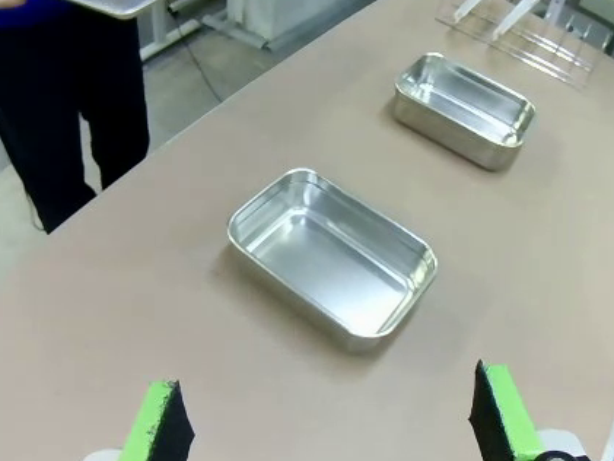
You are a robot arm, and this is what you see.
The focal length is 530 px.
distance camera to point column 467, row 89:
73 centimetres.
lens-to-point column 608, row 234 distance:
62 centimetres.
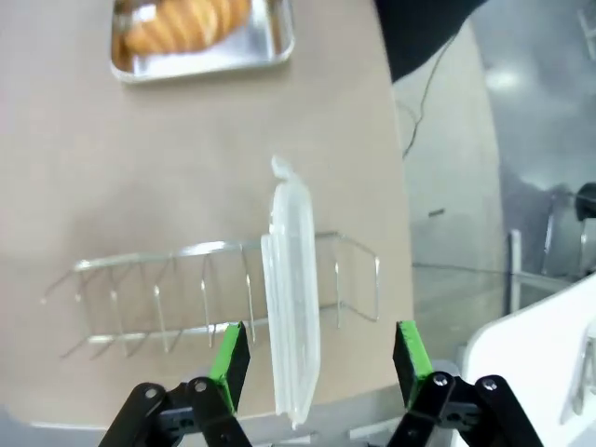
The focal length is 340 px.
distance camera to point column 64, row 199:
31 centimetres.
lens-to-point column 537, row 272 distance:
158 centimetres.
